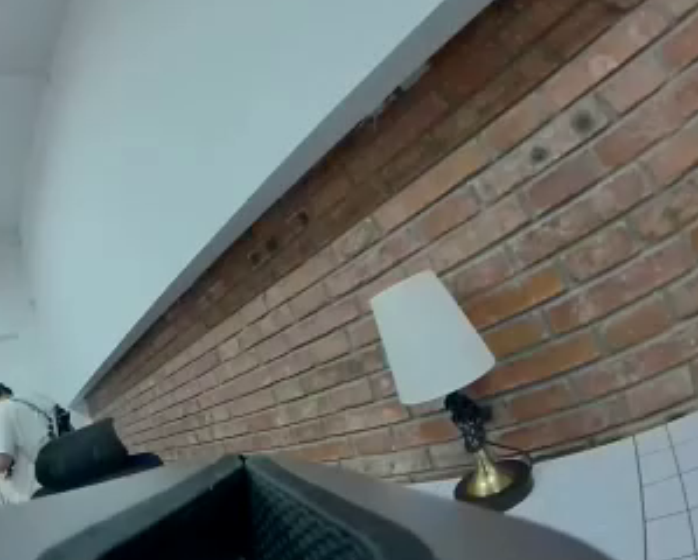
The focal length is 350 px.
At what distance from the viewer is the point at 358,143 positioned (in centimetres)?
70.5

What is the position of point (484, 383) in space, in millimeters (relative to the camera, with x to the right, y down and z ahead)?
(248, 181, 637)

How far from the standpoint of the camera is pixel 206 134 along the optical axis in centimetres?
73.3

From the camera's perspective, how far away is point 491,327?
622mm

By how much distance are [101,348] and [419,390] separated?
1.48 m

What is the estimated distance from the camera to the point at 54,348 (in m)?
2.00

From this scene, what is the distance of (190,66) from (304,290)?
622 mm

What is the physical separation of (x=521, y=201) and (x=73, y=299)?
196.7cm

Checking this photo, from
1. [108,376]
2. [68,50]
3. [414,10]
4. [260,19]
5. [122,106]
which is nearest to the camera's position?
[414,10]

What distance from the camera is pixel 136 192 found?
94.9cm

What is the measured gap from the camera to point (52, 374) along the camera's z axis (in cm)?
224.6

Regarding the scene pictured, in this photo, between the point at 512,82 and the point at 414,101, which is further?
the point at 414,101

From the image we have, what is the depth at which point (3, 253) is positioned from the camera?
7.881 feet

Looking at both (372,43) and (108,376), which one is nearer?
(372,43)

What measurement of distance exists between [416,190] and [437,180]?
42 mm

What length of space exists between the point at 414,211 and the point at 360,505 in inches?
24.77

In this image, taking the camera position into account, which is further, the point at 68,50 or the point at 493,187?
the point at 68,50

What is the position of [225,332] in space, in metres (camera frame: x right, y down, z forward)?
(-0.370, 0.162, 1.020)

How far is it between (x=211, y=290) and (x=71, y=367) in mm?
1602

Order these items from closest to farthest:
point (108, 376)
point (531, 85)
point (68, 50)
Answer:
1. point (531, 85)
2. point (68, 50)
3. point (108, 376)

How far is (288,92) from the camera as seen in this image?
0.60 m

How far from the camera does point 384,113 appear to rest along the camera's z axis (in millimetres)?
666

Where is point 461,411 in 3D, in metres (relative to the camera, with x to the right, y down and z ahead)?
(0.185, 0.205, 0.560)
